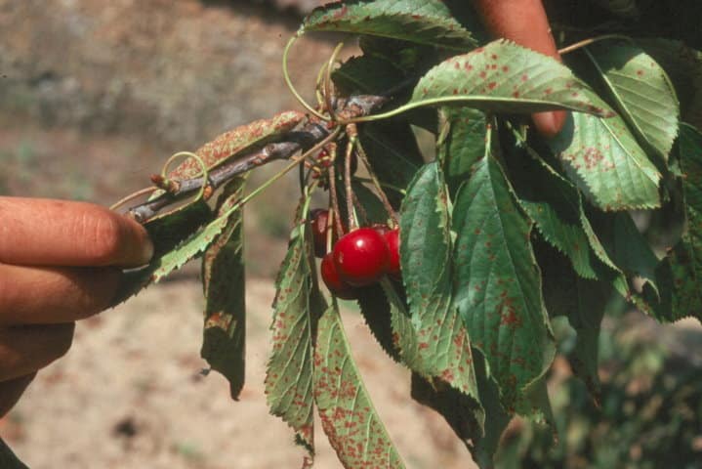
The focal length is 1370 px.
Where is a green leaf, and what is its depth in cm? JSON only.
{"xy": [500, 283], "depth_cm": 44.4}
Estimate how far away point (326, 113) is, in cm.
48.6
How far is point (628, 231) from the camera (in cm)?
49.8
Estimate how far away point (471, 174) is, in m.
0.459
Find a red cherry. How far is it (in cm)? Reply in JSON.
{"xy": [360, 257], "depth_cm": 45.5}
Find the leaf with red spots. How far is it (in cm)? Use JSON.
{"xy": [295, 336], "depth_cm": 47.9}
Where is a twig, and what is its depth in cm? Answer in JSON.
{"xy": [261, 155], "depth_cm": 47.3}
